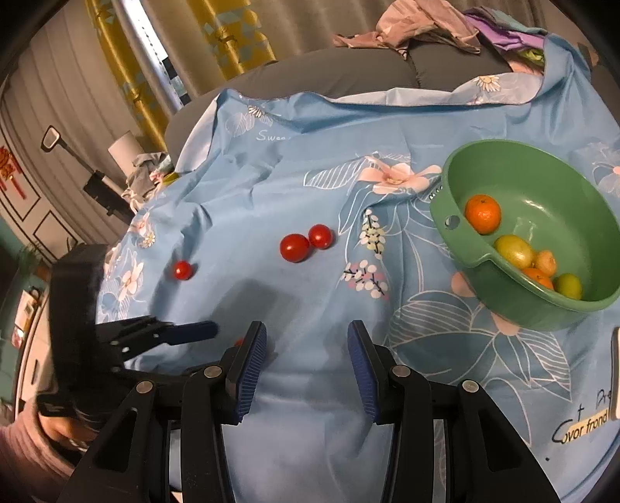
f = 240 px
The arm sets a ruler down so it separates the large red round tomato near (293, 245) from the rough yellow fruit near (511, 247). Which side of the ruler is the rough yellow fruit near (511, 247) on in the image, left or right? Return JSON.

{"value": "right"}

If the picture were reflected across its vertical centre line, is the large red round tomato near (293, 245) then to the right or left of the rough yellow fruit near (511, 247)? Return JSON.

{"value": "right"}

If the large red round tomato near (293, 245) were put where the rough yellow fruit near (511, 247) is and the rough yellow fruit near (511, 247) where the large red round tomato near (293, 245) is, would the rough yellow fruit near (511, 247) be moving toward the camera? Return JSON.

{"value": "no"}

